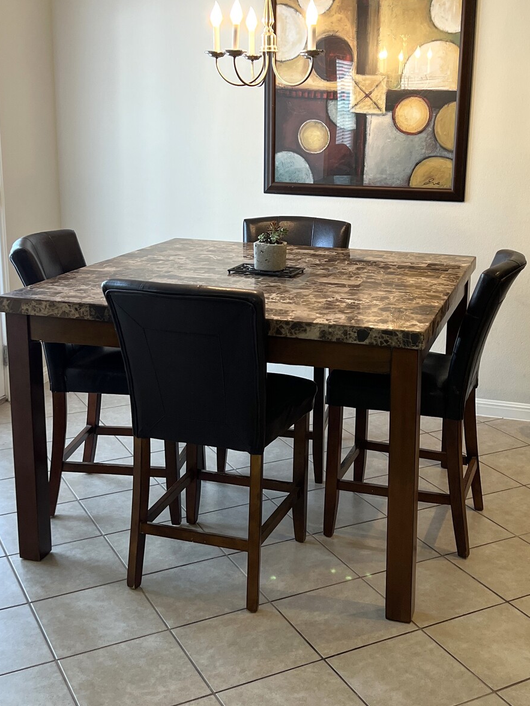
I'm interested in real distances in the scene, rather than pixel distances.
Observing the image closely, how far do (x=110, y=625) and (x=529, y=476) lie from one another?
179 centimetres

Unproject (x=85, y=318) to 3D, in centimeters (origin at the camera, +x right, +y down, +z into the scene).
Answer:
(-50, -10, 246)

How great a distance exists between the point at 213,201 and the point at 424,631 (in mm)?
2570

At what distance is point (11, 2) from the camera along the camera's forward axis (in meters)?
4.06

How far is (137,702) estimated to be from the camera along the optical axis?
2.12 meters

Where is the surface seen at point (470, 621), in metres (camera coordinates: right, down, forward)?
(0.57, 0.74, 2.44)

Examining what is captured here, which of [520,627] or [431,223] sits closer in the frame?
[520,627]

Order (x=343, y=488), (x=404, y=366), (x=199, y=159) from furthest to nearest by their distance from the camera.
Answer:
(x=199, y=159)
(x=343, y=488)
(x=404, y=366)

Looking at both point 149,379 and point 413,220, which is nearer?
point 149,379

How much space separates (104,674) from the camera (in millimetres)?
2224

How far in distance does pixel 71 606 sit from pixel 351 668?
2.67 feet

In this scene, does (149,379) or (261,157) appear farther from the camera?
(261,157)

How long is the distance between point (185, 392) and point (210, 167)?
2193 mm

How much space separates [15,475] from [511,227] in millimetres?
2433

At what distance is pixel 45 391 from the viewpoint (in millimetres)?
4684

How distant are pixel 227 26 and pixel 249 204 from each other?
33.7 inches

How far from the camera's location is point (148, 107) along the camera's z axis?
432cm

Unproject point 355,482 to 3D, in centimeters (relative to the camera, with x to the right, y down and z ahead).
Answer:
(30, 42, 287)

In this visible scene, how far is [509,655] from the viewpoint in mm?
2289

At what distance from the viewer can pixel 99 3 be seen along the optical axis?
429cm

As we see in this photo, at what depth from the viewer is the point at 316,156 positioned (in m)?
4.12

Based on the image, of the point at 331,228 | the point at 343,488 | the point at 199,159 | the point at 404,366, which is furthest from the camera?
the point at 199,159

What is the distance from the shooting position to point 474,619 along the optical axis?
2447 mm
